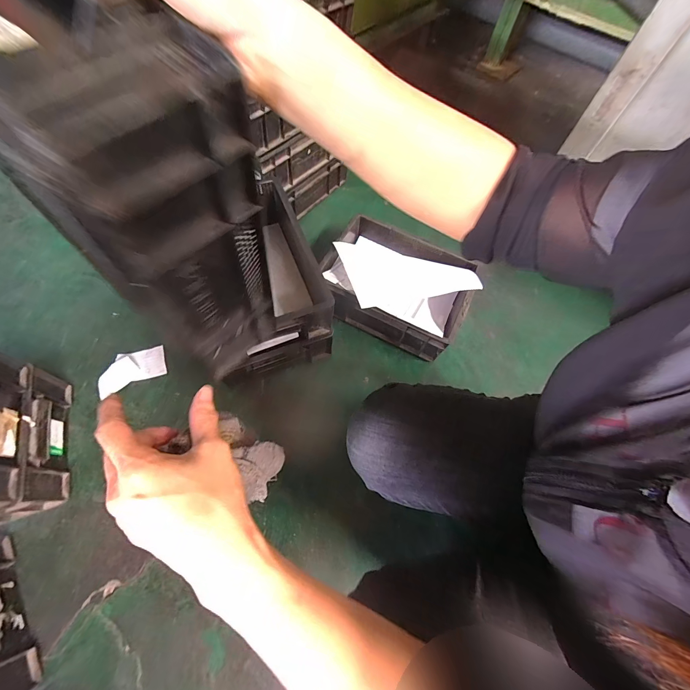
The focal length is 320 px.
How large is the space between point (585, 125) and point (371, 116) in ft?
2.065

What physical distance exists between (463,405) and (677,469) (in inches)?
8.81

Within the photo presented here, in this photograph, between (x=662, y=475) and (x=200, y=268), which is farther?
(x=200, y=268)

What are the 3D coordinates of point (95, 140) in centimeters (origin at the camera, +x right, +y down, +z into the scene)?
(-10.9, -8.9, 13.8)

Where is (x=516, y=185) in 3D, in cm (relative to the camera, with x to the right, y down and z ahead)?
(13.1, -12.2, 24.2)

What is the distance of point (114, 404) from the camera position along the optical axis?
23.0 centimetres

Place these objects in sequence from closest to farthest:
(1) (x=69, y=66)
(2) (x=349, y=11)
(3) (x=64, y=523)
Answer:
(1) (x=69, y=66), (3) (x=64, y=523), (2) (x=349, y=11)

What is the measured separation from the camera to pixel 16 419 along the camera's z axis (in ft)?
1.773

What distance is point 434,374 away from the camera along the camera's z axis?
75.4cm

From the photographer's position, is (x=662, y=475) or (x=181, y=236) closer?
(x=662, y=475)

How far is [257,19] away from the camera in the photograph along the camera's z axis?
0.169 m

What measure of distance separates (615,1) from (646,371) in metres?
1.755

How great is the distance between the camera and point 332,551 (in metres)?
0.577

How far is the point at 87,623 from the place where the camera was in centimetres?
52.3

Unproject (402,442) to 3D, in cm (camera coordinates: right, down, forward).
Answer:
(6.0, 10.2, 33.2)

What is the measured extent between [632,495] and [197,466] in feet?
0.840

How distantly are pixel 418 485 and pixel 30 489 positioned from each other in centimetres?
63.8

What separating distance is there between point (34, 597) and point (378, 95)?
88.8 centimetres

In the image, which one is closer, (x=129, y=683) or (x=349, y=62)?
(x=349, y=62)

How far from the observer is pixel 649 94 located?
539mm

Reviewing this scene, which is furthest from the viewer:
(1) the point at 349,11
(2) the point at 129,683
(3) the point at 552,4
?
(3) the point at 552,4

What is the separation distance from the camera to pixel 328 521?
0.611 metres

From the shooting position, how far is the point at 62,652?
50.6cm
